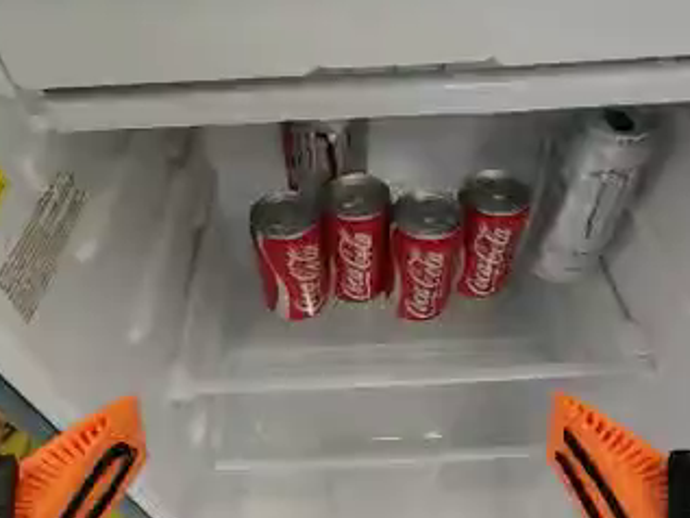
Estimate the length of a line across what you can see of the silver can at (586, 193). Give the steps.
True size: about 5.2 cm
Opposite edges: (564, 184), (624, 210)
Size in pixels = sqrt((624 - 564)^2 + (210 - 184)^2) = 65 px
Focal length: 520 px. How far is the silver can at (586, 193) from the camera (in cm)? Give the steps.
Distance = focal length * true size / size in pixels = 520 * 5.2 / 65 = 41.6 cm
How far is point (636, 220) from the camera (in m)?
0.427
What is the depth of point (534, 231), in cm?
47.2
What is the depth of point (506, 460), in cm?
67.1
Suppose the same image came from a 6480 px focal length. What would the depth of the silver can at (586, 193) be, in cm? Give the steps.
Distance = focal length * true size / size in pixels = 6480 * 5.2 / 65 = 518.4 cm
